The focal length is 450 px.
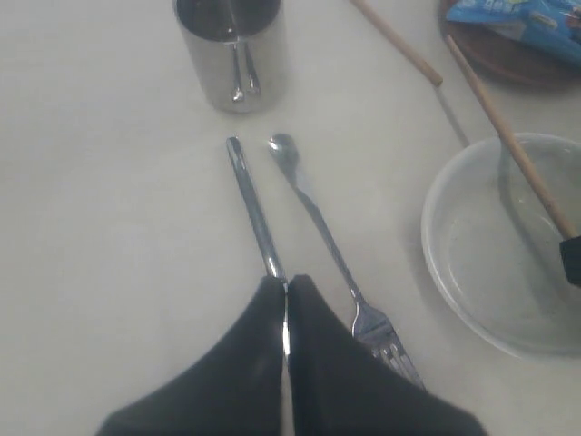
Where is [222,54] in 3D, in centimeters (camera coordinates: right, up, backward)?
(-4.1, 8.8, -27.6)

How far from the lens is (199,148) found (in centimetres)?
33.5

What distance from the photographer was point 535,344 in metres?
0.243

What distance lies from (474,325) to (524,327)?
0.061 meters

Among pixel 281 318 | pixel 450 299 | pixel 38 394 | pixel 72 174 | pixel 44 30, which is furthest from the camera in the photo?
pixel 44 30

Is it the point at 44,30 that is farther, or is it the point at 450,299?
the point at 44,30

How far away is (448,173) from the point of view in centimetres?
26.1

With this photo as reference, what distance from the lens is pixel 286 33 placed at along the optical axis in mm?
380

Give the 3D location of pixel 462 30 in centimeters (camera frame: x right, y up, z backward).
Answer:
(14.0, 13.5, -36.4)

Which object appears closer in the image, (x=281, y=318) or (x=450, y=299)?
(x=281, y=318)

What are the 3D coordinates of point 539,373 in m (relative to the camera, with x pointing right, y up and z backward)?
(0.146, -0.103, -0.263)

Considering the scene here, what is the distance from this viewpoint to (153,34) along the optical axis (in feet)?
1.253

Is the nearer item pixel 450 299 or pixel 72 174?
pixel 450 299

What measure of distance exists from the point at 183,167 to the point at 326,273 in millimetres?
130

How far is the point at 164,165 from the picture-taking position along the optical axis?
33.0 centimetres

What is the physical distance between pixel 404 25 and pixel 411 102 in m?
0.078

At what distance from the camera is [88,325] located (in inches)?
11.21

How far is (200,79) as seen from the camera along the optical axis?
12.46 inches

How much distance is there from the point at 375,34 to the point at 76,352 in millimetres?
324

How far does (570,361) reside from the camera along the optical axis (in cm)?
21.5

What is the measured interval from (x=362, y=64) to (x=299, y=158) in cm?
10.1

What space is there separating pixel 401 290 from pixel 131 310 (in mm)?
173

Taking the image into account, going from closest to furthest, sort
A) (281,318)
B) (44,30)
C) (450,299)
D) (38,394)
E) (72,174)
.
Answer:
(281,318), (450,299), (38,394), (72,174), (44,30)
